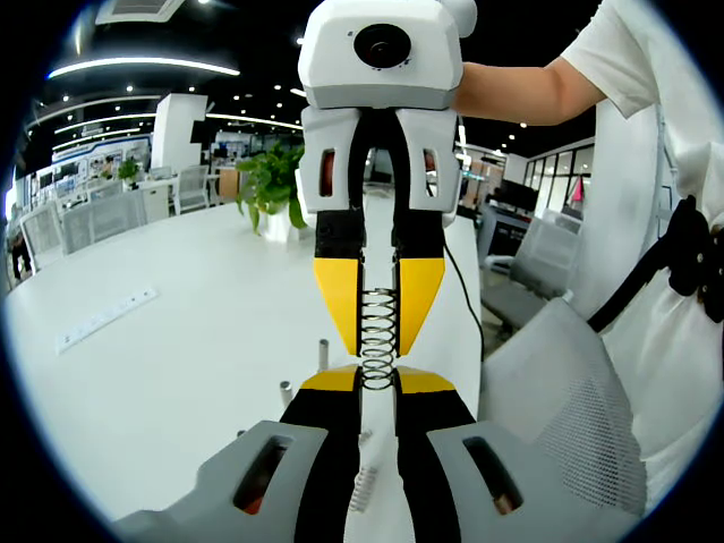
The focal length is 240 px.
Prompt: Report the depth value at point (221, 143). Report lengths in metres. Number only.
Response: 4.865

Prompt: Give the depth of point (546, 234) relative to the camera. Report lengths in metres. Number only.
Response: 1.223

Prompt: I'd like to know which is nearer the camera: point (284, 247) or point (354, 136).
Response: point (354, 136)

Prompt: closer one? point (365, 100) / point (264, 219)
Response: point (365, 100)

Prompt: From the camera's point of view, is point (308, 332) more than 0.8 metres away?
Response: No

